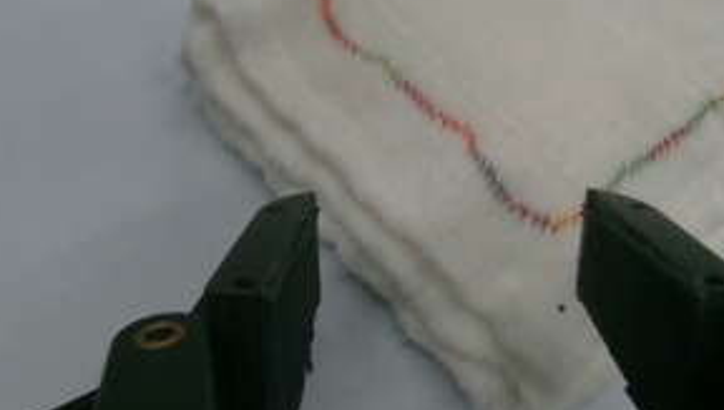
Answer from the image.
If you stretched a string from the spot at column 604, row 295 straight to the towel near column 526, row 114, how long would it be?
3.4in.

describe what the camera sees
A folded off-white cloth with a line of multicolored stitching lies on a plain pale surface. Two dark gripper fingers reach in from the bottom of the view, one on each side of the cloth's near corner.

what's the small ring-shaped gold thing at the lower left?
a brass-colored ring on the gripper

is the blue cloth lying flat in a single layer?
No, the cloth is white or cream, and it's folded into layers.

